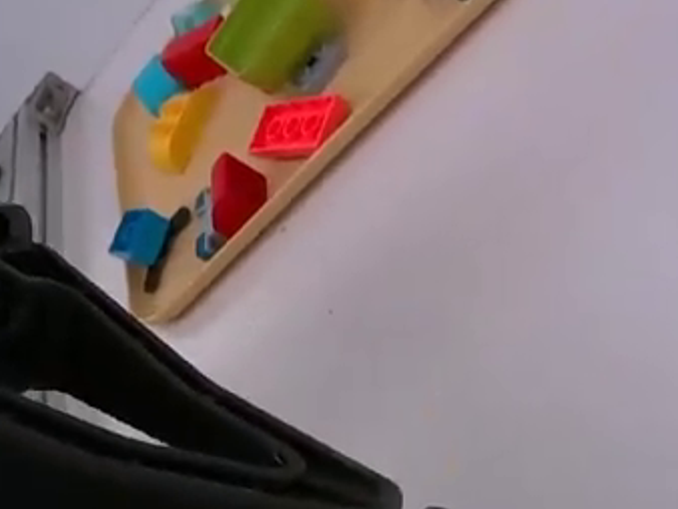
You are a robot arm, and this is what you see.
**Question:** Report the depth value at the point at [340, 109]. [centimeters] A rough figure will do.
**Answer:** Its depth is about 42 centimeters.

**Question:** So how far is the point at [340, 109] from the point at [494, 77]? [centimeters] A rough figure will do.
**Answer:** 9 centimeters or so.

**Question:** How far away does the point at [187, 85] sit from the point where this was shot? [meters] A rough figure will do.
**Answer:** Its depth is about 0.57 meters.

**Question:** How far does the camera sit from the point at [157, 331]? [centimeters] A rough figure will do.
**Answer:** It's roughly 48 centimeters from the lens.

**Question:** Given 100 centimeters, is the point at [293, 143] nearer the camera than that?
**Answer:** Yes.

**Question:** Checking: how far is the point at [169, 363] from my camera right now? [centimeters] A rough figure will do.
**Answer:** It's roughly 12 centimeters from the lens.

